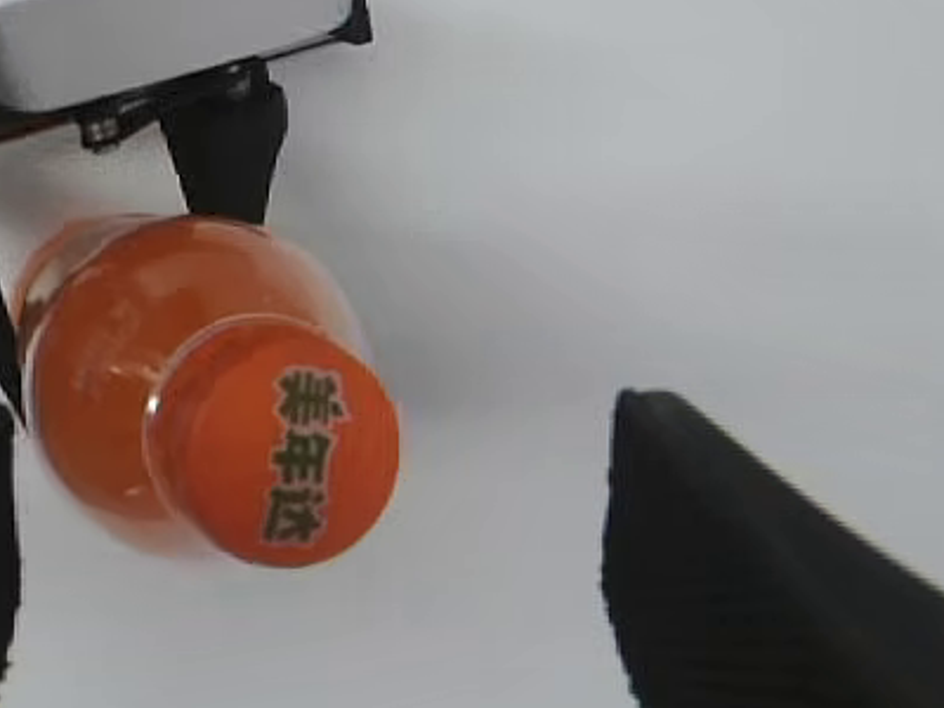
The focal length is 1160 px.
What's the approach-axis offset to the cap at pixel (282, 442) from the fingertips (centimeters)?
2.0
